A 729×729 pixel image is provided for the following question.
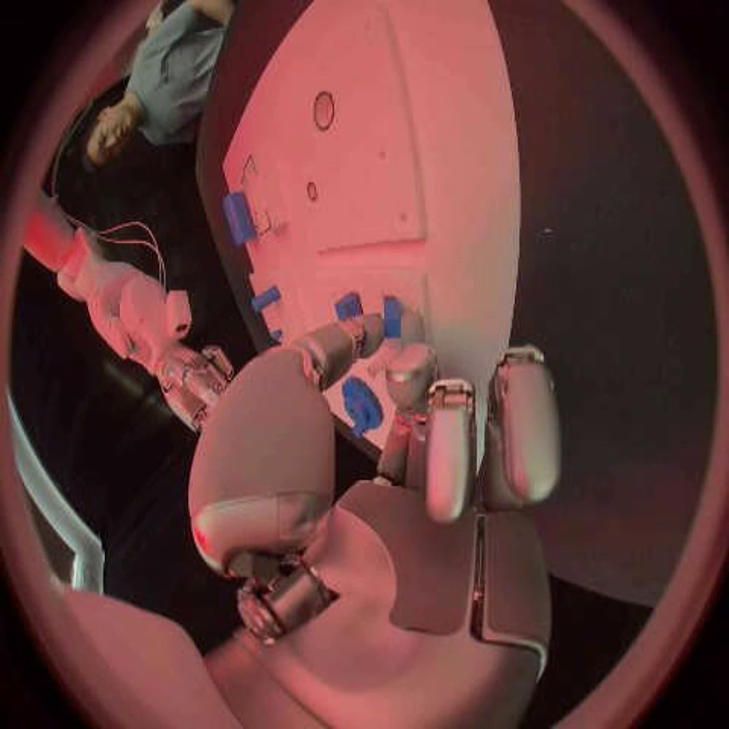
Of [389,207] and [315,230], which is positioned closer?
[389,207]

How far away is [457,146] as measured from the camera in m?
0.07

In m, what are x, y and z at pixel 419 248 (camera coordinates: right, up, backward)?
(0.030, 0.056, -0.113)

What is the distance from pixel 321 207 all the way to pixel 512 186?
130 millimetres

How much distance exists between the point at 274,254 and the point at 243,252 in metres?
0.15

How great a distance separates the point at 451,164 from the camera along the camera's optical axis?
78 millimetres

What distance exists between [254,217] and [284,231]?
0.09 meters

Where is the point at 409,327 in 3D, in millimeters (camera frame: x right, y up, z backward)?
(26, 19, -129)

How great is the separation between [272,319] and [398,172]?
29.9 centimetres

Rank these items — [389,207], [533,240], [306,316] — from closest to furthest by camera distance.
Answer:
[533,240]
[389,207]
[306,316]

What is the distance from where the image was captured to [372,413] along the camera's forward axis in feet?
0.76

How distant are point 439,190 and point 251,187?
20.6 centimetres

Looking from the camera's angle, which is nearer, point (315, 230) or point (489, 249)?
point (489, 249)

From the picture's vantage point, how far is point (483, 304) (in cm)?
10.3

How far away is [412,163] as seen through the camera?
0.09 m

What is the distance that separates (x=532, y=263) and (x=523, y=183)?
1.22 inches

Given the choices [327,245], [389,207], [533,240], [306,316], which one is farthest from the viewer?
[306,316]

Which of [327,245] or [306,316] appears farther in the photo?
[306,316]

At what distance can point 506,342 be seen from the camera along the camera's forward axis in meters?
0.10

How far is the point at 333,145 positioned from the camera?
4.15 inches

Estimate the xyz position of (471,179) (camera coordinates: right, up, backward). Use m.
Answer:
(0.049, 0.071, -0.077)

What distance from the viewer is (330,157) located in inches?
4.39

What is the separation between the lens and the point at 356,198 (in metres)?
0.12
